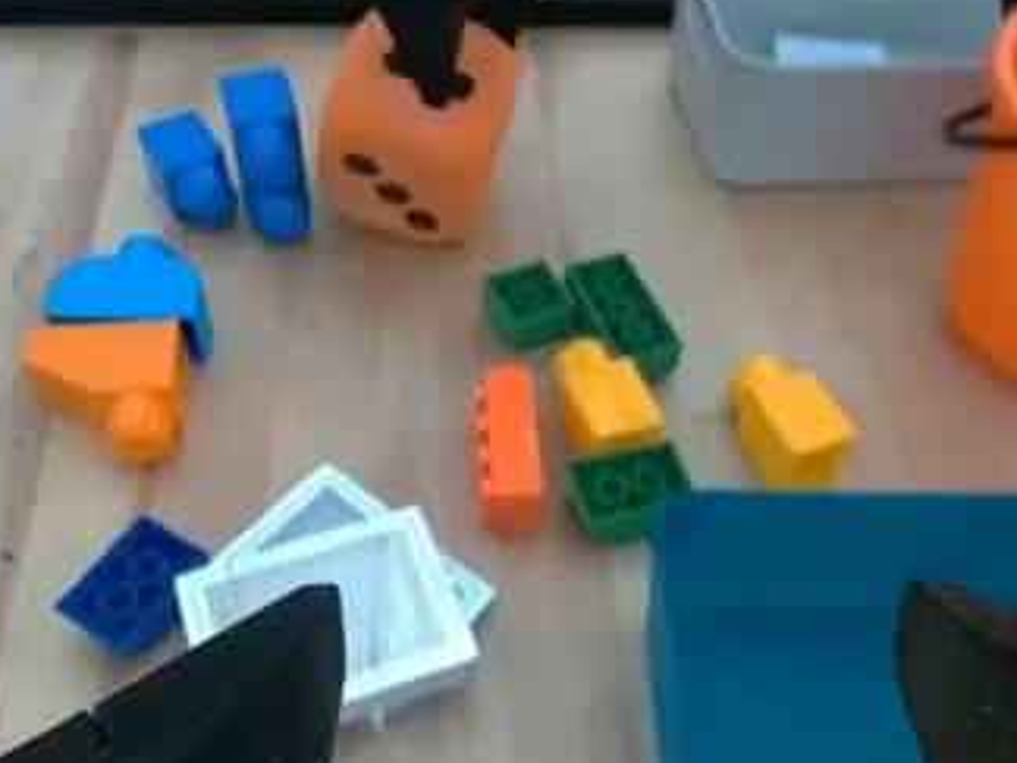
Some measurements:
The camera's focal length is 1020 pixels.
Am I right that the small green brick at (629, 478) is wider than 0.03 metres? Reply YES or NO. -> YES
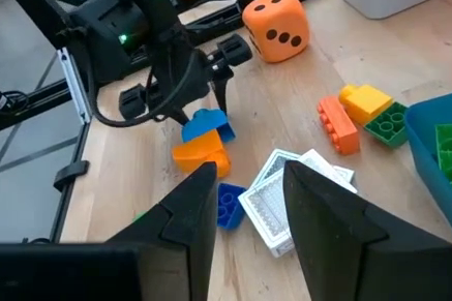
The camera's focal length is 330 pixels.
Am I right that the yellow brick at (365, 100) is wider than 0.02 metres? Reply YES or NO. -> YES
